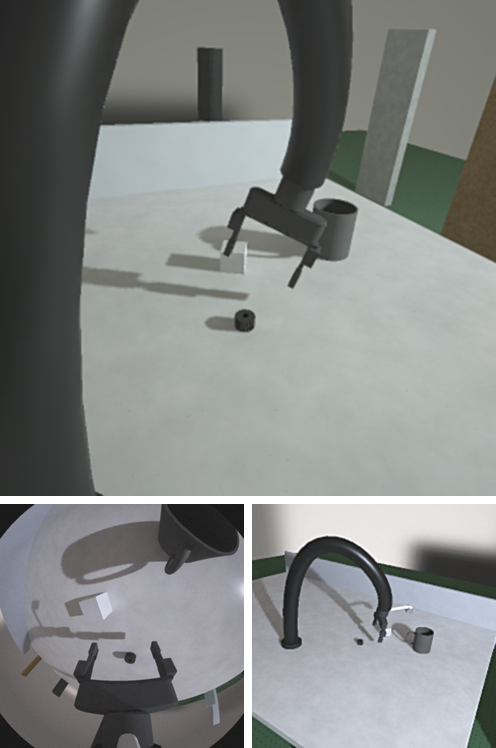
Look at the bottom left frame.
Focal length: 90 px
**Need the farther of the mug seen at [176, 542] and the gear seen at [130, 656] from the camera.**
the gear

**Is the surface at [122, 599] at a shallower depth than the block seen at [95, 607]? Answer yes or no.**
no

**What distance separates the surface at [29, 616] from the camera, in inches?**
14.8 inches

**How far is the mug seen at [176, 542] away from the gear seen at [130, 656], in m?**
0.242 meters

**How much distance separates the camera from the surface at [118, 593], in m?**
0.173 meters

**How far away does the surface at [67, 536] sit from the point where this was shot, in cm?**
12.3 centimeters

